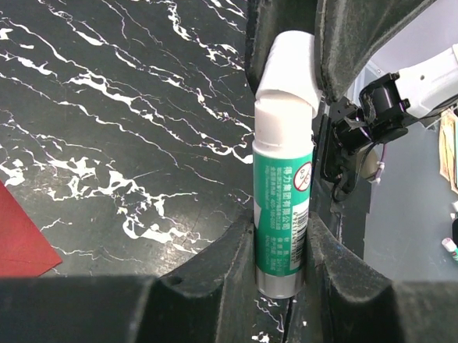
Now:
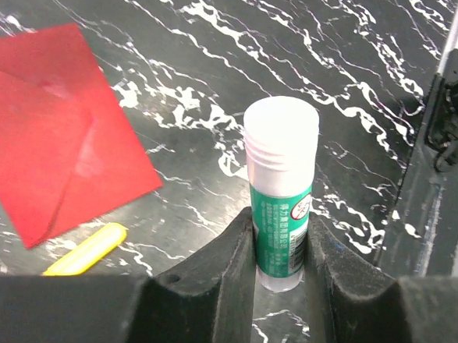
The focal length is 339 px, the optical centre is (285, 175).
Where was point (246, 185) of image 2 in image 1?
[154, 244]
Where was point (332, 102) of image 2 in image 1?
[231, 152]
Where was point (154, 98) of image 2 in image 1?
[44, 173]
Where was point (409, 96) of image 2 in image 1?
hidden
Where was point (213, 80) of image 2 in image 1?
[108, 146]
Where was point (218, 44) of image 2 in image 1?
[110, 111]
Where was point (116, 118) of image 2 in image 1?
[1, 200]
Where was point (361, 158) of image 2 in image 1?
hidden
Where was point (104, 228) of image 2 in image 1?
out of view
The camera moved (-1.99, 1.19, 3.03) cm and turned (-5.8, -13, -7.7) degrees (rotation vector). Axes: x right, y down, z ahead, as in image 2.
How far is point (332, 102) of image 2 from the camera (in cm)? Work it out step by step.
Same point in image 1: (231, 152)
Lens distortion: small
Without the rotation = (231, 152) rotated by (5.8, 13, 7.7) degrees = (314, 116)
Disparity in x = 314 - 332 = -18 px
Pixels from centre = 314 - 285 = 29 px
Depth = (focal length · move right - pixels from centre · move ahead) / disparity = (339 · (-1.99) - 29 · 3.03) / (-18) = (-674.61 - 87.87) / (-18) = -762.48 / (-18) = 42.4 cm
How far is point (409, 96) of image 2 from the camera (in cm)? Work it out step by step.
Same point in image 1: hidden, so can't triangulate
Depth by eye ≈ 48.6 cm
